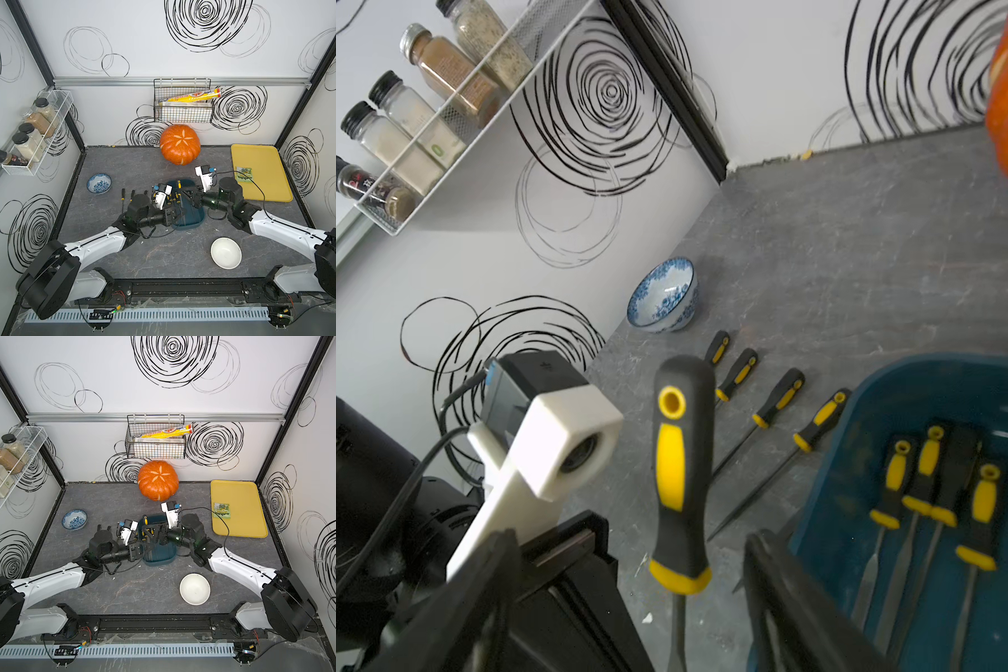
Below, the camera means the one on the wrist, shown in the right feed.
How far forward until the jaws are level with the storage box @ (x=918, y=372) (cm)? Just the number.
15.0
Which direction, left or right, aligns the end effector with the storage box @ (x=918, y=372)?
right
